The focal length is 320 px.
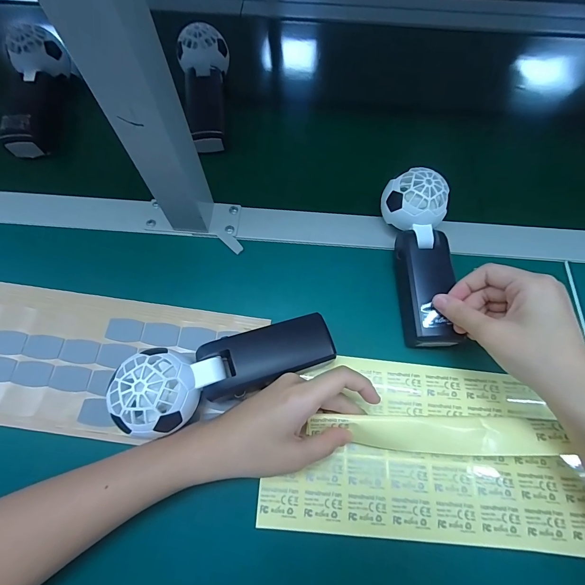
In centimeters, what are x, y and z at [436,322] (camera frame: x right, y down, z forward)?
(12.2, 2.5, 26.6)

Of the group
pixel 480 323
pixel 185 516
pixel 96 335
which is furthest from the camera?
pixel 96 335

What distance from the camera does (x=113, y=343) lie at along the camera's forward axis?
0.28 m

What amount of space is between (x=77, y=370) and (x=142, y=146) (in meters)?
0.19

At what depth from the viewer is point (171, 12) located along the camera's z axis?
1.385 ft

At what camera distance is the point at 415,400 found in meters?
0.28

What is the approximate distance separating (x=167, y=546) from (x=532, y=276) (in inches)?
13.30

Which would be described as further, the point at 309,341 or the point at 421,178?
the point at 421,178

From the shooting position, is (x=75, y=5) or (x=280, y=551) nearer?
(x=75, y=5)

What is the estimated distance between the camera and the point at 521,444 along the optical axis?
237mm

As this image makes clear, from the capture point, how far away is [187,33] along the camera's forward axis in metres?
0.38

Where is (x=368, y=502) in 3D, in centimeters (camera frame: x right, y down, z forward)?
(5.9, 16.4, 24.6)

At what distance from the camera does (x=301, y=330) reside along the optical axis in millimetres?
265

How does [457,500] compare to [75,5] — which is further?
[457,500]

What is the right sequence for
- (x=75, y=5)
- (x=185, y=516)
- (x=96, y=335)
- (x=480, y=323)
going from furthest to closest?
(x=96, y=335) → (x=185, y=516) → (x=480, y=323) → (x=75, y=5)

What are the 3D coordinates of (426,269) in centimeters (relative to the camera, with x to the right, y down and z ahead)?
(12.4, -2.1, 29.1)

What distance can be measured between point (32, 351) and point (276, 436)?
23.1 centimetres

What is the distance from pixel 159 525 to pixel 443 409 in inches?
9.81

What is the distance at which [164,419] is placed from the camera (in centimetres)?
21.7

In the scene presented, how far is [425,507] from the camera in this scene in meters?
0.24

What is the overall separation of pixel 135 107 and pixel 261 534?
1.121 feet

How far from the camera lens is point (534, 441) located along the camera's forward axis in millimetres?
237

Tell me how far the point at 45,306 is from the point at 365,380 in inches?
11.62
